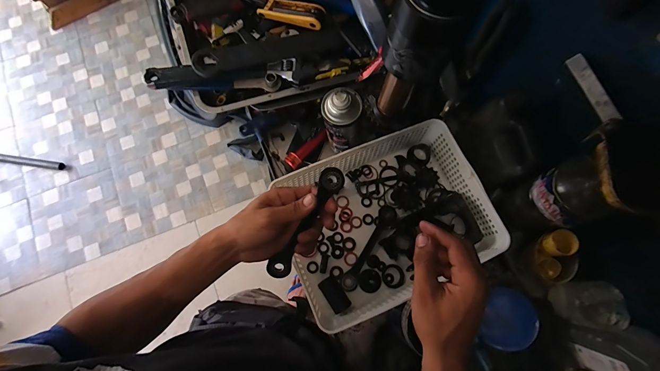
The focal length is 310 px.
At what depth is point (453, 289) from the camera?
31.0 centimetres

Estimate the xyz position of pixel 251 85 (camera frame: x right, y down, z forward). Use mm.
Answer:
(-145, -184, 565)

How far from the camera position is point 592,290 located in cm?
51.4

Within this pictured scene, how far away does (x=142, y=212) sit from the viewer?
1.497 metres

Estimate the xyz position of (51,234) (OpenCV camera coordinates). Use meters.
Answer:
(-1.330, 0.234, 1.468)

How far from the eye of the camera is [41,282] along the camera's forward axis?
55.73 inches

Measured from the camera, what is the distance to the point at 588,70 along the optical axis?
0.365 m

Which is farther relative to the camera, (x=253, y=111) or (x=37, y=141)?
(x=37, y=141)

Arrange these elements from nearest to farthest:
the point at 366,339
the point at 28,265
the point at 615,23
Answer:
the point at 615,23 → the point at 366,339 → the point at 28,265

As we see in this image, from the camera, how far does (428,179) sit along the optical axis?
586 millimetres

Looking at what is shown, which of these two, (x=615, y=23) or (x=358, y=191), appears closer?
(x=615, y=23)

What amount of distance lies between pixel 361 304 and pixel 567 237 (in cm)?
34.4

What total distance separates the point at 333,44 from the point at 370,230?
35.5cm

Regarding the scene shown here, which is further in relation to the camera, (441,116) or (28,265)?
(28,265)

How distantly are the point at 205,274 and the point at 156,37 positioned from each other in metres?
1.851

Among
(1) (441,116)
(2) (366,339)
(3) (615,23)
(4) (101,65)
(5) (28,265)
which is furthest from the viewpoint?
(4) (101,65)

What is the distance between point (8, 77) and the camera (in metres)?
1.655

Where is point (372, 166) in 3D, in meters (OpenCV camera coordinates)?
(0.083, -0.038, 0.596)

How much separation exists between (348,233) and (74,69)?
197.4 cm

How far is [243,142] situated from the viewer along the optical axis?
5.106 feet

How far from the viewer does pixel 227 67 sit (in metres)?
0.524

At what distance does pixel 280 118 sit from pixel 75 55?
180.6cm

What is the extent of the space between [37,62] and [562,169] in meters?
2.383
